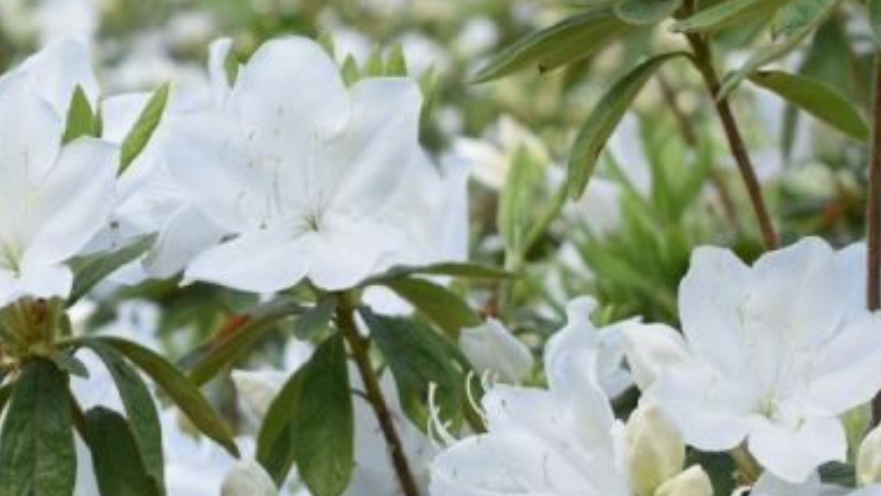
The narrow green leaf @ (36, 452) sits 71.0 centimetres from the camera.
